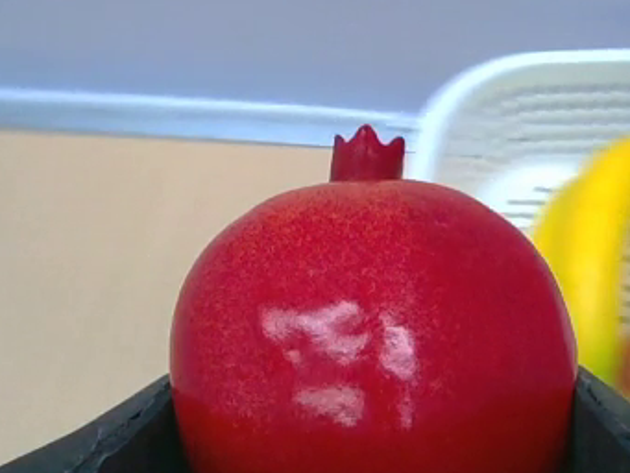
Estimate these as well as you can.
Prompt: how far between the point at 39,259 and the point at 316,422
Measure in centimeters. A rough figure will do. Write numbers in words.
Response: Forty-seven centimetres

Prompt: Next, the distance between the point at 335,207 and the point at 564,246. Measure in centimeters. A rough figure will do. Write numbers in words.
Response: Twenty-four centimetres

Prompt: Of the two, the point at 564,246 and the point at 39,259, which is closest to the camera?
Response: The point at 564,246

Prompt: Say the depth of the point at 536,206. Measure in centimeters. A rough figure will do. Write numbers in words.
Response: Forty-six centimetres

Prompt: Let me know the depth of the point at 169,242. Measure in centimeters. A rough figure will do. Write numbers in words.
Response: Fifty-three centimetres

